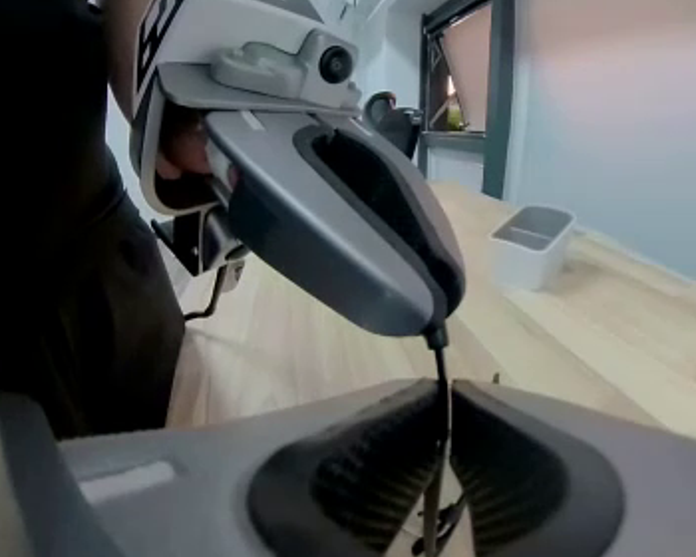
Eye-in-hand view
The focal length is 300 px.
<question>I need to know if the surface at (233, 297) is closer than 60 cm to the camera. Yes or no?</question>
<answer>Yes.</answer>
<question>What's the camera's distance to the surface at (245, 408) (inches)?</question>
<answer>I'd say 10.1 in.</answer>
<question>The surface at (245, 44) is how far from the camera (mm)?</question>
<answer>103 mm from the camera.</answer>
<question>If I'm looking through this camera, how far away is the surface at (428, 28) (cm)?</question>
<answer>160.2 cm or so.</answer>
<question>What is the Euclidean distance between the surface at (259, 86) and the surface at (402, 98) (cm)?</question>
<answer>Around 219.5 cm.</answer>
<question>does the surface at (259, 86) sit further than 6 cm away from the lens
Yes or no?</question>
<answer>Yes.</answer>
